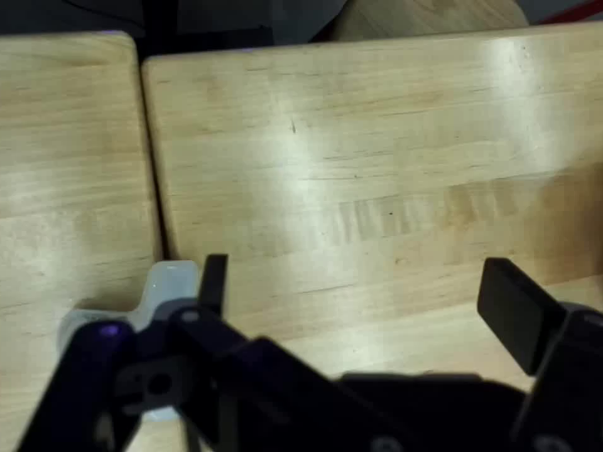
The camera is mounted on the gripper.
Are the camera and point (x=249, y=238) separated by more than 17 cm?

Yep

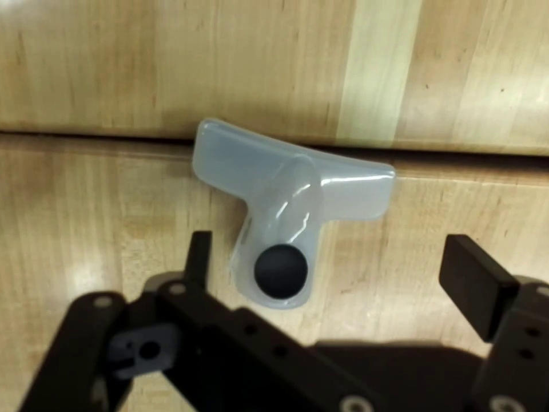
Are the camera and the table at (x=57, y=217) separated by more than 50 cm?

Nope

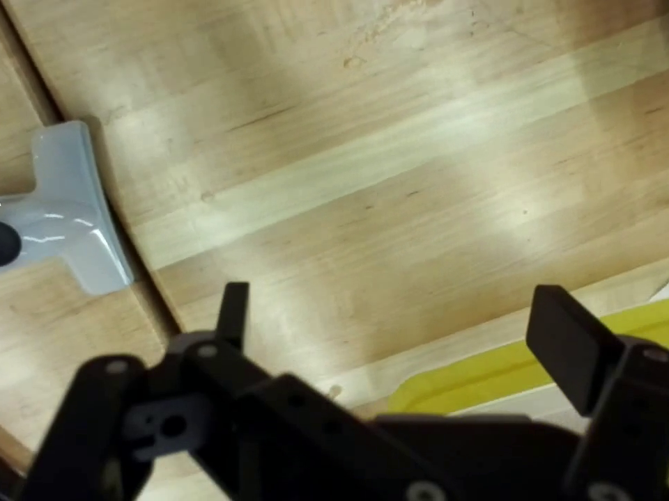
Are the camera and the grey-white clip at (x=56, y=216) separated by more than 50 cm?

Nope

